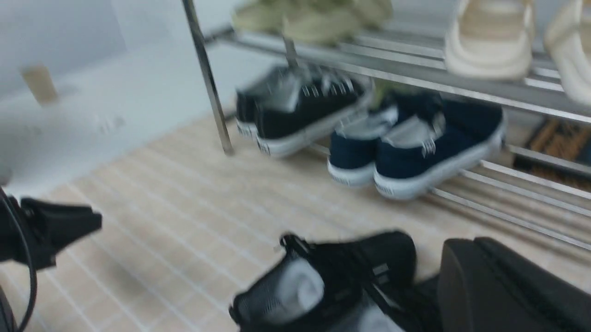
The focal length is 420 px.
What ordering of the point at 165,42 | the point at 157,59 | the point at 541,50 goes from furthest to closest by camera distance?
1. the point at 165,42
2. the point at 157,59
3. the point at 541,50

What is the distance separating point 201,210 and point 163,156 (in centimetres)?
22.3

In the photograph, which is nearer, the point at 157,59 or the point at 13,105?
the point at 13,105

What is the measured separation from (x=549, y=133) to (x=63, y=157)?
0.976m

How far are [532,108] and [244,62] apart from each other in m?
0.981

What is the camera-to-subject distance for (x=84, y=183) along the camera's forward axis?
2.641 ft

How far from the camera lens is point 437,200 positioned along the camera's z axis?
667 mm

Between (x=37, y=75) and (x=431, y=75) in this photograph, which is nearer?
(x=431, y=75)

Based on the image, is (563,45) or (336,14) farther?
(336,14)

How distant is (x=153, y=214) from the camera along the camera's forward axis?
0.702m

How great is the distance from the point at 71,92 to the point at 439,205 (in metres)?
1.098

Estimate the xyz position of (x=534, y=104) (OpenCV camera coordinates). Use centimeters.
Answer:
(24.0, -7.2, 43.9)

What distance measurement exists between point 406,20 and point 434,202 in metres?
0.466

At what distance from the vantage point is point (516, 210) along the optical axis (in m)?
0.633

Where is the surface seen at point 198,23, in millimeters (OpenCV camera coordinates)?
(-180, -256, 715)

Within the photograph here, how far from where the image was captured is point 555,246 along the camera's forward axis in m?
0.564

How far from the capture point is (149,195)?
0.749 metres

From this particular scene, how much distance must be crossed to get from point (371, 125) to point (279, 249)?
226mm

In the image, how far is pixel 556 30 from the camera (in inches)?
19.54

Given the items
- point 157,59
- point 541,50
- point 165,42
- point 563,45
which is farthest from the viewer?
point 165,42

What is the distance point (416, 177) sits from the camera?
543 mm

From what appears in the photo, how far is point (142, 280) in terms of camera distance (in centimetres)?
57.7

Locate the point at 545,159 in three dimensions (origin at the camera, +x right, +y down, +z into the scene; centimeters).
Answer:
(36.8, -2.2, 64.4)
